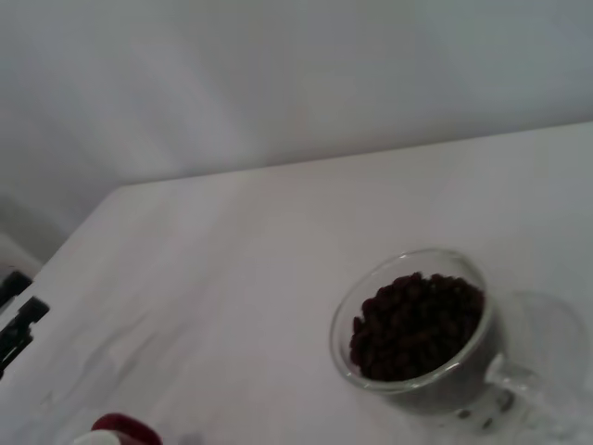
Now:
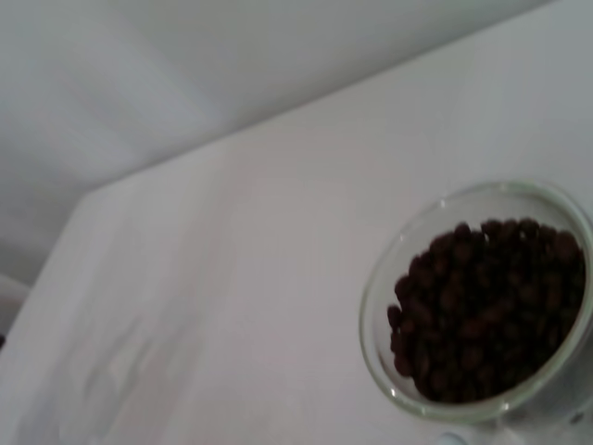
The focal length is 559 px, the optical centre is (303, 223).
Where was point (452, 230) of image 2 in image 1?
[410, 275]
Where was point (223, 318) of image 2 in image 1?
[223, 315]
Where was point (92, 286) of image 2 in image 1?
[110, 268]
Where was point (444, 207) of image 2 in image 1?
[404, 258]
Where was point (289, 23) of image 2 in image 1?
[329, 89]
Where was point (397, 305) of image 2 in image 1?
[361, 318]
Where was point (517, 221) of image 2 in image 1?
[454, 278]
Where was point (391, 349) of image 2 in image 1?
[349, 346]
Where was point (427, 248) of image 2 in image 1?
[391, 283]
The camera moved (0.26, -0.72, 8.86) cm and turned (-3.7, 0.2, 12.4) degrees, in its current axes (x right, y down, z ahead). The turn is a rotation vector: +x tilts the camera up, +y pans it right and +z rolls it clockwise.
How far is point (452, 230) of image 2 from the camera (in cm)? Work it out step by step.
Match in image 1: (410, 275)
Lens distortion: small
With the camera's turn undone = (410, 275) rotated by (3.7, -0.2, -12.4) degrees = (412, 215)
Parallax in x = 412 - 452 = -40 px
Pixels from centre = 412 - 303 = 109 px
Depth = (focal length * move right - pixels from centre * move ahead) / parallax = (559 * 0.26 - 109 * 8.86) / (-40) = (145.34 - 965.74) / (-40) = -820.4 / (-40) = 20.5 cm
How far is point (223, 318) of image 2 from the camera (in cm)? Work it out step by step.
Match in image 1: (223, 315)
Lens distortion: small
With the camera's turn undone = (223, 315) rotated by (3.7, -0.2, -12.4) degrees = (239, 294)
Parallax in y = 294 - 318 = -24 px
Pixels from centre = 294 - 223 = 71 px
Depth = (focal length * move down - pixels from centre * move ahead) / parallax = (559 * (-0.72) - 71 * 8.86) / (-24) = (-402.48 - 629.06) / (-24) = -1031.54 / (-24) = 43.0 cm
